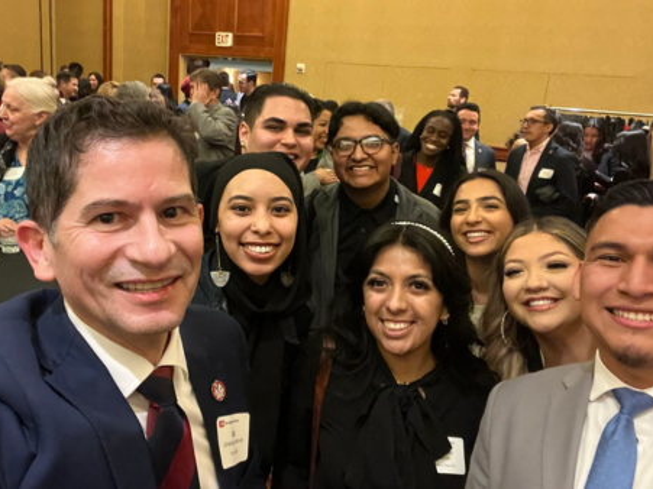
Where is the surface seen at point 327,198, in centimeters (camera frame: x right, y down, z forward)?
(0, -22, 280)

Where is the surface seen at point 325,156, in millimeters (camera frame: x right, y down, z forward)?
(-15, -687, 4484)

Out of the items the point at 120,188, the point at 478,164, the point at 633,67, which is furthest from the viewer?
the point at 633,67

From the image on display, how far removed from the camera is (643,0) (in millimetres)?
9113

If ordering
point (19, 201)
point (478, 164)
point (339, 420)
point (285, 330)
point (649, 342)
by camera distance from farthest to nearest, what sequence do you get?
point (478, 164), point (19, 201), point (285, 330), point (339, 420), point (649, 342)

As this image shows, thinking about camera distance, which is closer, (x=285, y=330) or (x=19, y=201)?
(x=285, y=330)

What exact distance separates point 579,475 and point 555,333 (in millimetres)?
637

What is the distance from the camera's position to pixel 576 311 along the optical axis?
185 cm

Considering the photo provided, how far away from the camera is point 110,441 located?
90cm

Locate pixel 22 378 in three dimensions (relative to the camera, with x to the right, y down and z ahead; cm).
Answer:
(-47, 21, 85)

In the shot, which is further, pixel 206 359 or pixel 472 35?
pixel 472 35

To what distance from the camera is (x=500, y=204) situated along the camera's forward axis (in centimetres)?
249

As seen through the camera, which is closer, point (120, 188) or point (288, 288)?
point (120, 188)

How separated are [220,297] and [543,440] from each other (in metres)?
1.16

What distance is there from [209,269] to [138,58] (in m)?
10.3

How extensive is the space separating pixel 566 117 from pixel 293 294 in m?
6.54

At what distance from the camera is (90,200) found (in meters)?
0.93

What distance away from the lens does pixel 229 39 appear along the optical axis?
440 inches

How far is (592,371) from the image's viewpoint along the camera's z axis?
142 cm

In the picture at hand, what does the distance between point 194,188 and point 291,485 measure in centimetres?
121

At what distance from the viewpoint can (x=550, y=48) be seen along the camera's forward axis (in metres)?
9.66

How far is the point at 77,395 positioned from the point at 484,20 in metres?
10.3

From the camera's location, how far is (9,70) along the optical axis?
7.20 metres
